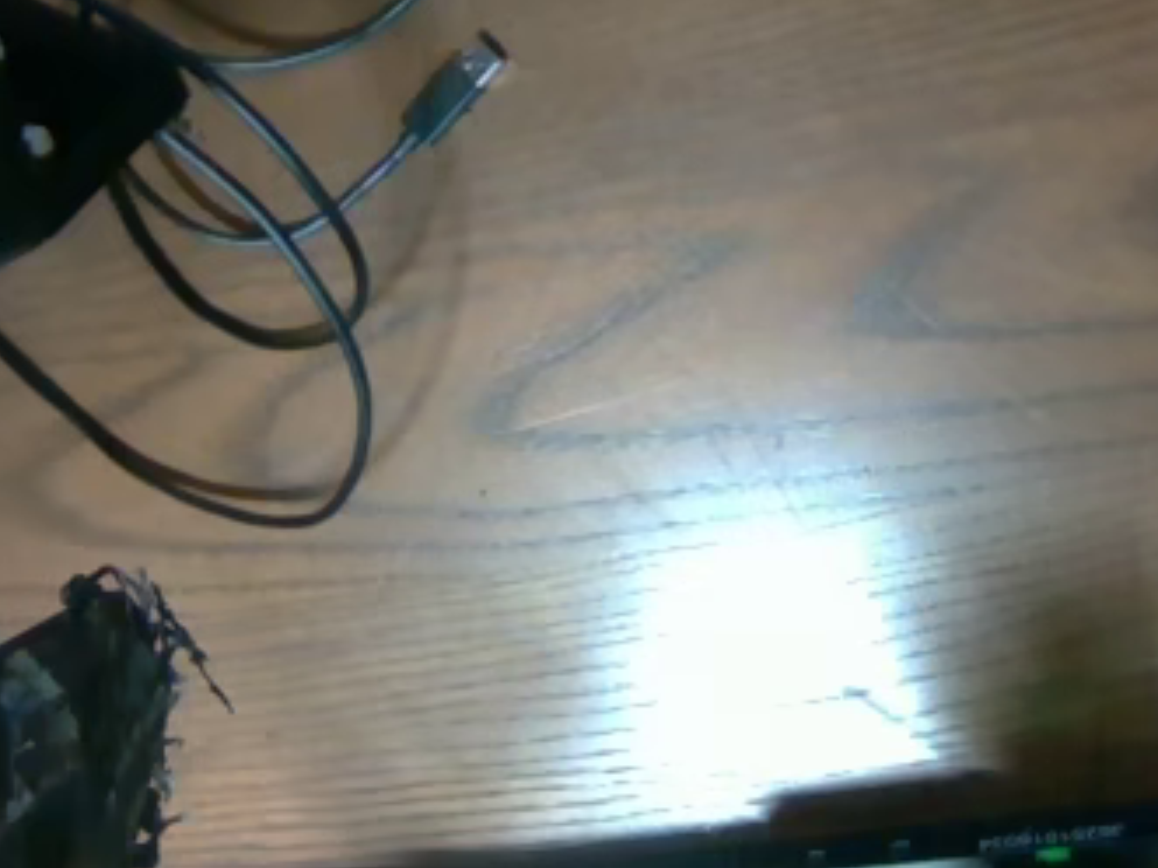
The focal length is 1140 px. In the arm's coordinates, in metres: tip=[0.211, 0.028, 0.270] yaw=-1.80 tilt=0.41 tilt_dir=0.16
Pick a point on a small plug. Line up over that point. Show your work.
Small plug: at (477, 64)
Spot straight below the gripper: (848, 342)
Gap right in the image ~ -0.124 m
Gap up in the image ~ 0.091 m
Image right, in the arm's axes = (cos(yaw), sin(yaw)) = (cos(-1.80), sin(-1.80)) = (-0.227, -0.974)
Image up, in the arm's axes = (-sin(yaw), cos(yaw)) = (0.974, -0.227)
Move = gap right * image right + gap up * image up = -0.124 * (-0.227, -0.974) + 0.091 * (0.974, -0.227) = (0.117, 0.100) m
Goal = tip + move = (0.211, 0.028) + (0.117, 0.100) = (0.328, 0.128) m
Length of the move = sqrt(0.117**2 + 0.100**2) = 0.154 m
Lined up to begin with (within 0.02 m)? 0.154 >= 0.02, so no
